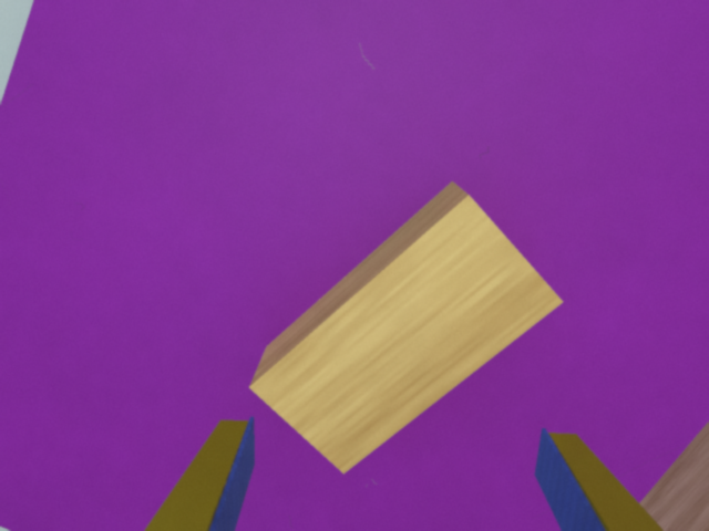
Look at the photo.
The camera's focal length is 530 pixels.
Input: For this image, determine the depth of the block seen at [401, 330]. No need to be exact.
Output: Around 6 inches
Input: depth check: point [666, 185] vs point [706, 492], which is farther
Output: Point [706, 492]
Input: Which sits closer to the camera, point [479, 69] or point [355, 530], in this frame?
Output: Point [479, 69]
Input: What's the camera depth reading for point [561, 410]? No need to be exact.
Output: Around 7 inches
